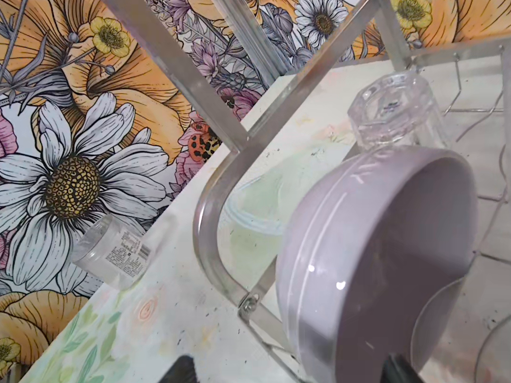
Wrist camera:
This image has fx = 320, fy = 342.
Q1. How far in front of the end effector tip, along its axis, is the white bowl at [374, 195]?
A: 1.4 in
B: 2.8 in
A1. A

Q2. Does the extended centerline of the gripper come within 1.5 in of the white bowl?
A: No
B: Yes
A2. A

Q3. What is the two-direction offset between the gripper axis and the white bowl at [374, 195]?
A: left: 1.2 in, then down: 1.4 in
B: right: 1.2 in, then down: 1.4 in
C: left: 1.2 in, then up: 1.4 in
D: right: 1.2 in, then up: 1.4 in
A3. D

